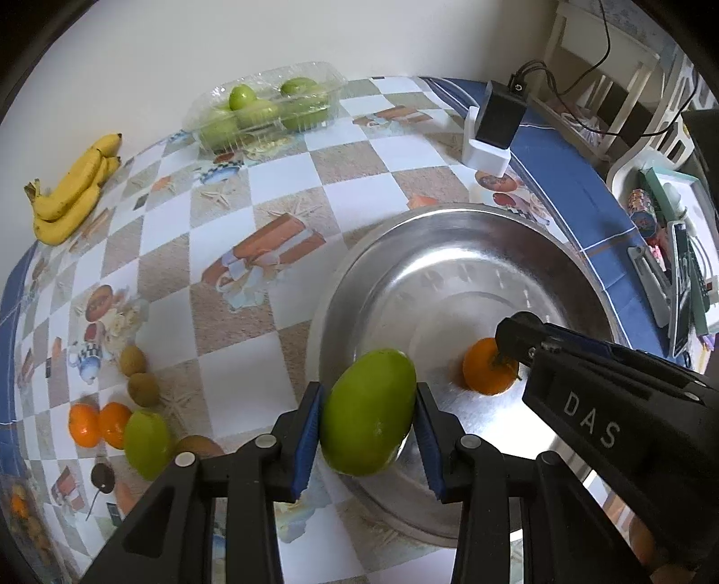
If a sonar at the camera pinged, whose echo would come back first, the kiwi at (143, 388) or the green mango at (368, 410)?
a. the kiwi
b. the green mango
-> b
If the image were rotated by four quarter turns, would the kiwi sit on the right or left?
a. right
b. left
-> b
If someone meant to list the kiwi and the green mango from right to left but mistakenly went left to right, which would they name first, the kiwi or the green mango?
a. the kiwi
b. the green mango
-> a
Would it be incorrect to say the kiwi sits farther from the lens than the green mango?
a. yes
b. no
-> b
